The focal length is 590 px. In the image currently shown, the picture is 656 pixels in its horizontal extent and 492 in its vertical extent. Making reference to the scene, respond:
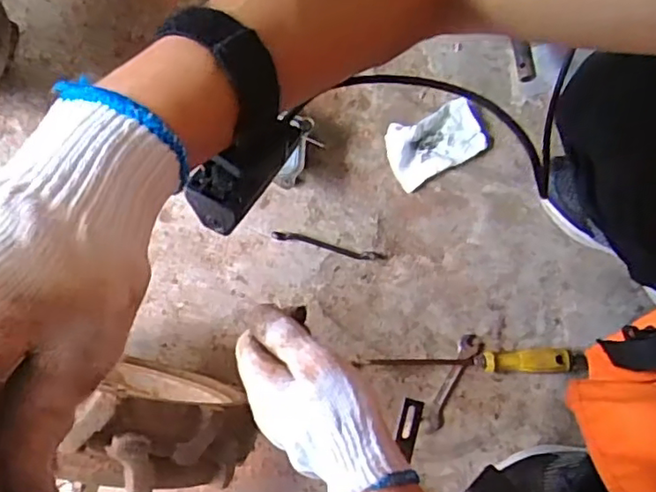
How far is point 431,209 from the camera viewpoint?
2.833 ft

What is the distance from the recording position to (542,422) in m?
0.795

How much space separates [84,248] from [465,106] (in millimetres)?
750

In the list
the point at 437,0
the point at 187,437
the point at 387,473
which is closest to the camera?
the point at 437,0

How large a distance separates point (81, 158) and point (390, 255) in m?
0.658

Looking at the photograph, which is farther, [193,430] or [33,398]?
[193,430]

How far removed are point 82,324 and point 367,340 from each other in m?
0.641

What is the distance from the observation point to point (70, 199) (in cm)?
21.3

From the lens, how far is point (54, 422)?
214 mm

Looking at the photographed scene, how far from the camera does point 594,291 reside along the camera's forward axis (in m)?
0.820

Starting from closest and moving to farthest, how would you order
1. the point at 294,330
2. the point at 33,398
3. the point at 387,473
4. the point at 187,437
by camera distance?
the point at 33,398
the point at 387,473
the point at 294,330
the point at 187,437

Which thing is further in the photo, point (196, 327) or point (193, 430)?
point (196, 327)

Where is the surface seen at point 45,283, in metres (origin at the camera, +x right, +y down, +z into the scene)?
(-0.093, 0.012, 0.196)

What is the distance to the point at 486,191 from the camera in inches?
34.07

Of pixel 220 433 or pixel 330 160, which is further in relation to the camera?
pixel 330 160

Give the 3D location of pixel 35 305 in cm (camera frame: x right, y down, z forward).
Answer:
(-9.6, 1.9, 19.4)

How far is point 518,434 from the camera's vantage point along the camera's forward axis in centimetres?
79.1

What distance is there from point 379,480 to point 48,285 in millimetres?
258

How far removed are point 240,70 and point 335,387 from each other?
23.0 cm

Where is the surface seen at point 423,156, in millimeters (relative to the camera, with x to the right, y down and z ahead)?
(139, -130, 863)

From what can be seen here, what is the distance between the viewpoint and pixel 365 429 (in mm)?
393

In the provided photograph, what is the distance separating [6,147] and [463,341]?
2.495ft

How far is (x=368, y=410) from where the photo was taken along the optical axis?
39.9 centimetres
